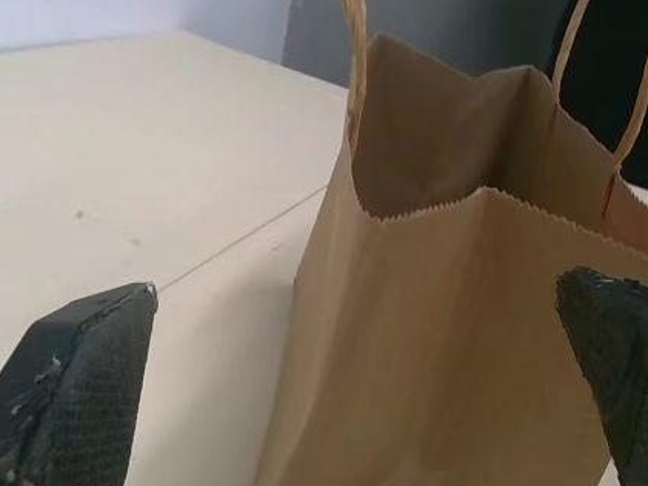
1. Guess how far point (197, 334) is from the lens. Measure in mm. Leave out the unit.
298
2. I'd like to know which is nearer the camera: point (111, 416) or point (316, 416).
point (111, 416)
3. For this image, determine the depth of point (557, 240). Measure in mm. Leave out the unit.
149
4. Would you say point (645, 336) lies more than 60 mm from where the camera is?
Yep
5. What depth would a depth sensor at the camera report for point (290, 463)? Measure in mm. Leave out the unit.
176
6. At what distance from the camera does point (631, 374) appear? Measure in mm. Leave out the unit.
80
7. Judging from the image, how far is point (557, 240) from point (197, 334)? Measure in mm. Leave out the unit.
196
